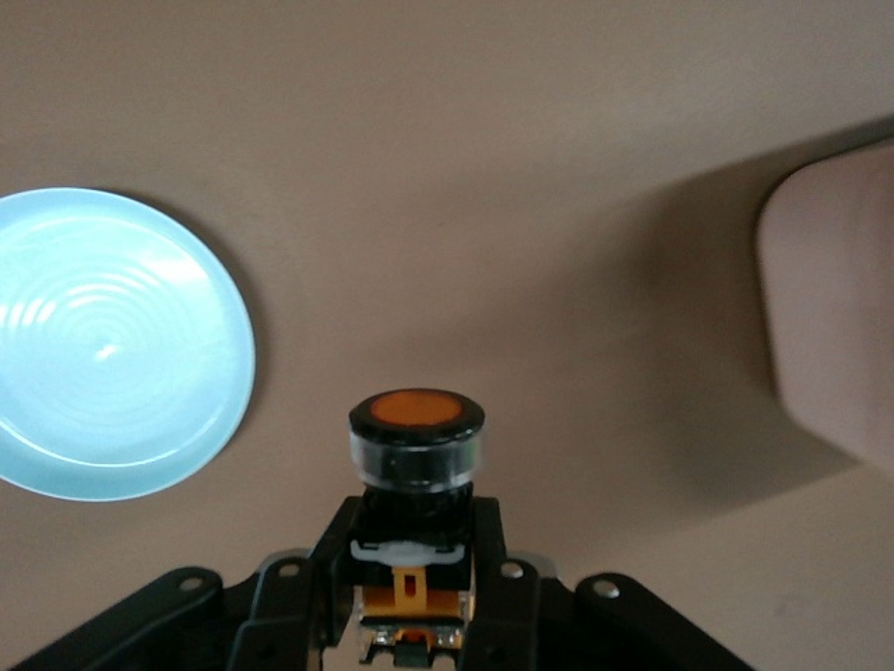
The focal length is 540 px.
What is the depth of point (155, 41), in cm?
30.2
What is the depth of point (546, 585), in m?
0.121
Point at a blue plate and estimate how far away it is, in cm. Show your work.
Pixel: (129, 345)
Endpoints: (127, 199), (127, 498)
Apparent span = 498 - 199 = 299 px
Physical span ≈ 18.1 cm
Distance = focal length × physical span / apparent span = 540 × 18.1 / 299 = 32.7 cm
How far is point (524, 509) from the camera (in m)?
0.395
